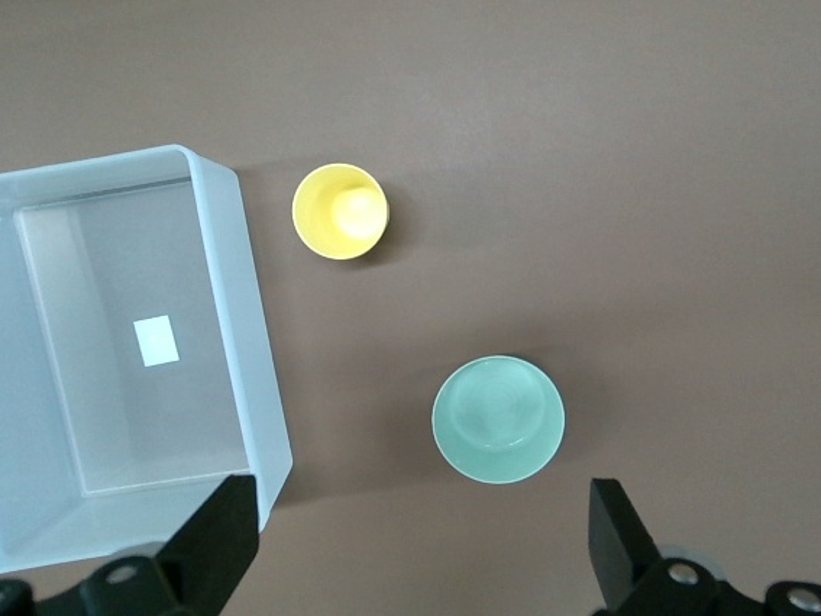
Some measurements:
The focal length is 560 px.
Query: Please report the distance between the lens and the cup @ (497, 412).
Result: About 54.8 centimetres.
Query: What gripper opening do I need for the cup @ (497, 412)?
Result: About 11.8 centimetres.
